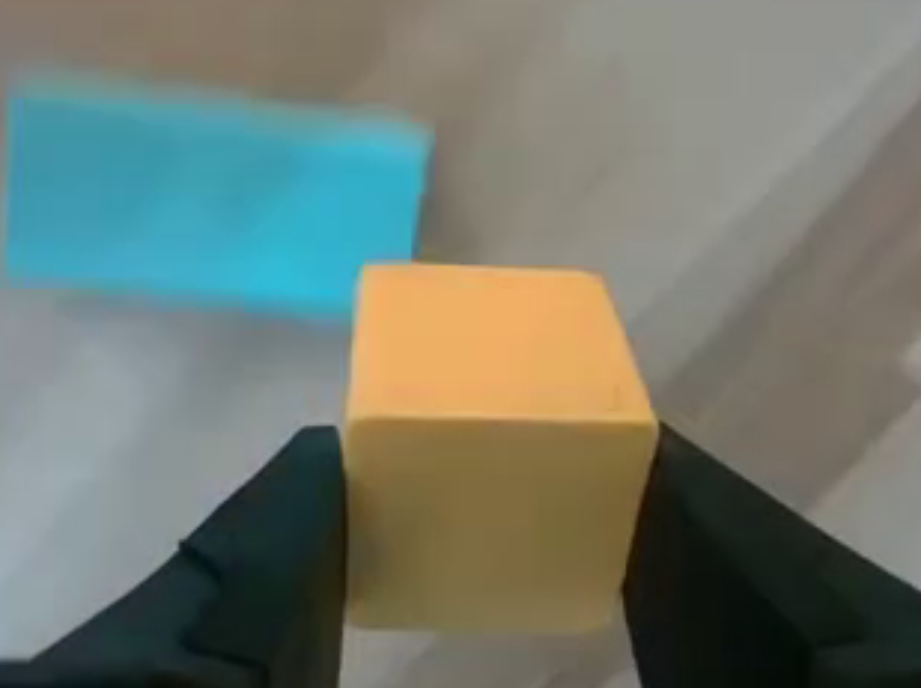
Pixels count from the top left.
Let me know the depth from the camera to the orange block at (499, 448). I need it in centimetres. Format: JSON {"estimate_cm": 9.0}
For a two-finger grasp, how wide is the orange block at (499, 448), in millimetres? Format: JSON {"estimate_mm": 29}
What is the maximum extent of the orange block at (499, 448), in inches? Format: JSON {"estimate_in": 1.6}
